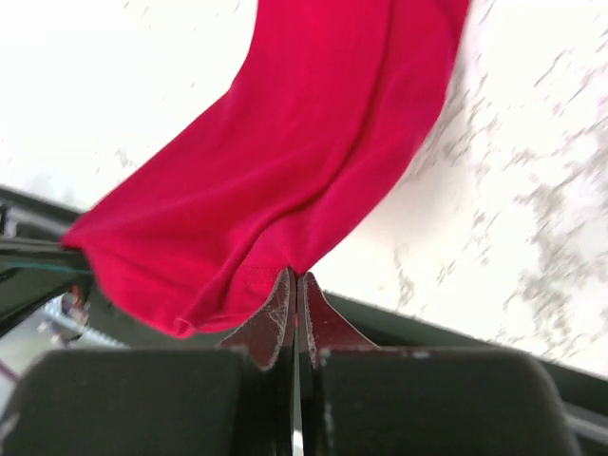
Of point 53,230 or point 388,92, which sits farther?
point 53,230

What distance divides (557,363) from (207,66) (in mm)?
392

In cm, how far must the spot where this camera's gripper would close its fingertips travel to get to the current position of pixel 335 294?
19.1

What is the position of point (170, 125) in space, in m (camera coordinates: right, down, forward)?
(-0.138, -0.108, 0.387)

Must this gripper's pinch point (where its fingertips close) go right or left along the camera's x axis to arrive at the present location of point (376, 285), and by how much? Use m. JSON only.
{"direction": "right", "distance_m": 0.066}

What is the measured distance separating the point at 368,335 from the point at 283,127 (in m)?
0.193

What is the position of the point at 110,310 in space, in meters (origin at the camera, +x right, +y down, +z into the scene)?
(-0.231, 0.098, 0.445)

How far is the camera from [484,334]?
0.288 m

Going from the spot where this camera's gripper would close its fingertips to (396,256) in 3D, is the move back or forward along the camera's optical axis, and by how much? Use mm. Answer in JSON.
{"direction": "forward", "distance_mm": 160}

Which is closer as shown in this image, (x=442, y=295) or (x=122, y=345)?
(x=442, y=295)

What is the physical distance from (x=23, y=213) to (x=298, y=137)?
1.419 feet

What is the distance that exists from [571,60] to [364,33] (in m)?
0.144

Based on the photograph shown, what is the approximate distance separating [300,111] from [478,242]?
0.570ft

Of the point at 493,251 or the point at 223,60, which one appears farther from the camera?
the point at 223,60

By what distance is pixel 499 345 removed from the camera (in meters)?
0.284

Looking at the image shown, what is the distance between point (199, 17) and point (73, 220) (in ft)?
0.956

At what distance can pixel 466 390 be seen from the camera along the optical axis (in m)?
0.032

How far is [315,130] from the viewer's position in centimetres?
29.6

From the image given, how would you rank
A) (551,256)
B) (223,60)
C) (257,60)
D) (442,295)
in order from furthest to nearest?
(223,60), (257,60), (442,295), (551,256)

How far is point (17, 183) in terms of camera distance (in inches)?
19.80

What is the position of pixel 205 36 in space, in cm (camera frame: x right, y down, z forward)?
(-9.4, -18.7, 35.9)

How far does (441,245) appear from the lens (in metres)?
0.293

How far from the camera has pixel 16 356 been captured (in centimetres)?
54.0

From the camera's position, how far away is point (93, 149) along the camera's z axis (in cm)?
43.7

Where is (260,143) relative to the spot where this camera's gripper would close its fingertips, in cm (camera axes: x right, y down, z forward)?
(-3.2, -8.9, 15.1)

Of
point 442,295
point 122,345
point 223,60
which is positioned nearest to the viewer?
point 442,295

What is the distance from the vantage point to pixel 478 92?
0.890 ft
